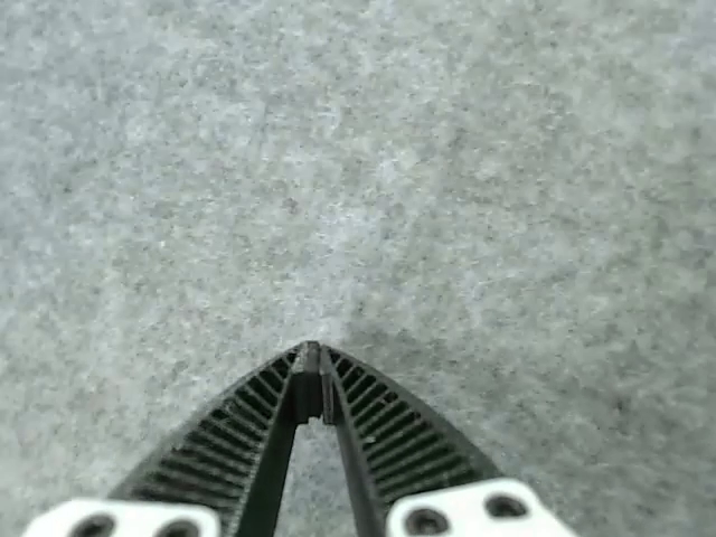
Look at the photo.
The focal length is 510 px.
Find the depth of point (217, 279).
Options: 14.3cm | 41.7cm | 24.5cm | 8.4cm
14.3cm
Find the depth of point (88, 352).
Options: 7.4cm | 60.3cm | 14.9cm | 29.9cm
14.9cm
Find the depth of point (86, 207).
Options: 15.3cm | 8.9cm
15.3cm
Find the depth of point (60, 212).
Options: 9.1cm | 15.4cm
15.4cm
